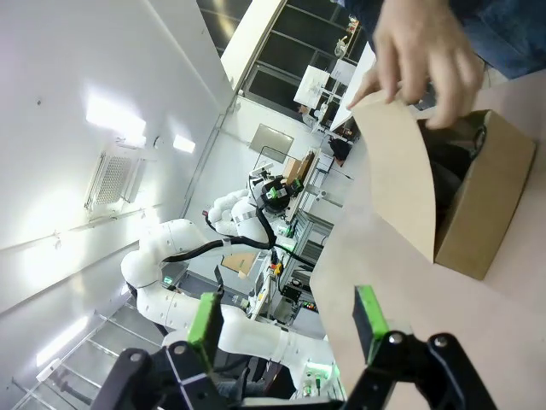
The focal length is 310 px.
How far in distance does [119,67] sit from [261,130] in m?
3.99

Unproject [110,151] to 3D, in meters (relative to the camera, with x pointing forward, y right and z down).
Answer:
(2.481, -1.482, -0.532)

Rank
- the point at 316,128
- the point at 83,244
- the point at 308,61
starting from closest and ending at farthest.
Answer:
the point at 83,244 < the point at 316,128 < the point at 308,61

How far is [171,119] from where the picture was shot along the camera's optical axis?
11.620 feet

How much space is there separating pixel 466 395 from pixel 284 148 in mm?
6019

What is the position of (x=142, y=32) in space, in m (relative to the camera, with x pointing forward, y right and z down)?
(2.051, -1.076, -1.454)

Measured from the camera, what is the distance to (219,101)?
512.5 cm

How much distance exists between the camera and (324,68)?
559.9 cm

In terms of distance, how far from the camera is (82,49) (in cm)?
153.4

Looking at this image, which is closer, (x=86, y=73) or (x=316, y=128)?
(x=86, y=73)

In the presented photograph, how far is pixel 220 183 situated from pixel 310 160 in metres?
4.03

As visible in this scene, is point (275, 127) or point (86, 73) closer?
point (86, 73)

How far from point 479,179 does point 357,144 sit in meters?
4.36

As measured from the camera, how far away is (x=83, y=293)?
9.492ft

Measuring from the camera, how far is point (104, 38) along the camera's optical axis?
1.68 m

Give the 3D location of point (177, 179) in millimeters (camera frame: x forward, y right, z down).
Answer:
(4862, -1592, -502)

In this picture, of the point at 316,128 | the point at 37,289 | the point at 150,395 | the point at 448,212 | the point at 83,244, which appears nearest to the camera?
the point at 150,395

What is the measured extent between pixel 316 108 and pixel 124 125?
3095 millimetres

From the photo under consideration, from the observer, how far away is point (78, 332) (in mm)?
2788

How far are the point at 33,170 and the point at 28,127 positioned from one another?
325 mm

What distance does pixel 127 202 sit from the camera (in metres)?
3.21

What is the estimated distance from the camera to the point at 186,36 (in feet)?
9.19
